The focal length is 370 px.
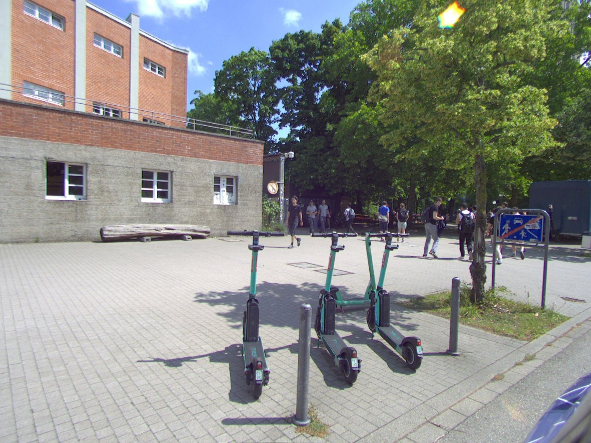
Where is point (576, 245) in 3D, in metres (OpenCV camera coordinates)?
(12.54, 1.02, 17.18)

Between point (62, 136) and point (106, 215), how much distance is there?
2745mm

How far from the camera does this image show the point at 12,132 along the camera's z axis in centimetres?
1037

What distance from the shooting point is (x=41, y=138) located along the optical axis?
35.6ft

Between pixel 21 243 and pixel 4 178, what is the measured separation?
6.25ft

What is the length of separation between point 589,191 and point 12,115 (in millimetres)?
23699

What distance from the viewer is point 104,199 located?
12103mm

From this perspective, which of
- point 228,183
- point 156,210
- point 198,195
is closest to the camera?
point 156,210

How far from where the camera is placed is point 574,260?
13.1 meters

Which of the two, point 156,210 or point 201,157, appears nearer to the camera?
point 156,210

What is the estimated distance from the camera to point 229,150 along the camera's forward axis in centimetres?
1530

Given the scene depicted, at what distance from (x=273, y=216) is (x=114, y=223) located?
23.5ft

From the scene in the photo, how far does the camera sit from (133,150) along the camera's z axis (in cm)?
1270

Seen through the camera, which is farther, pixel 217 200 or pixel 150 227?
pixel 217 200

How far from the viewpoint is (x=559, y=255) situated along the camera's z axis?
556 inches

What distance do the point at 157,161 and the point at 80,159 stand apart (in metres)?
2.58

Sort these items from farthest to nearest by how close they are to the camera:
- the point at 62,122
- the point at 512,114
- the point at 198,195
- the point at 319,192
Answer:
1. the point at 319,192
2. the point at 198,195
3. the point at 62,122
4. the point at 512,114

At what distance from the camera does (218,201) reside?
15265mm

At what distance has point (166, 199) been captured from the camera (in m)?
13.8

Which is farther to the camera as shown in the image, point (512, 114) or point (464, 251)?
point (464, 251)

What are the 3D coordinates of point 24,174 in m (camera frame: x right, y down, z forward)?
(-8.20, -1.39, 10.63)

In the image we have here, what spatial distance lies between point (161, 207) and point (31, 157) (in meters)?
4.32

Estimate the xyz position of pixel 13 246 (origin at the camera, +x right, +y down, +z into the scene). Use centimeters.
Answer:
(-790, 66, 982)
